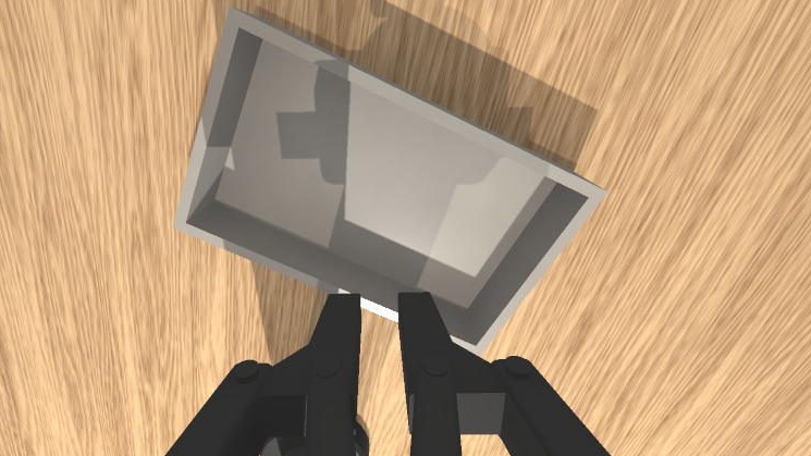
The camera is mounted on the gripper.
jaw tip to the spot at [138, 380] distance	299 millimeters
forward gap from fingertips along the tool axis to the tray @ [370, 185]	123 millimeters
in-plane offset from the gripper axis to the tray @ [370, 185]	3 millimeters left; 2 millimeters up
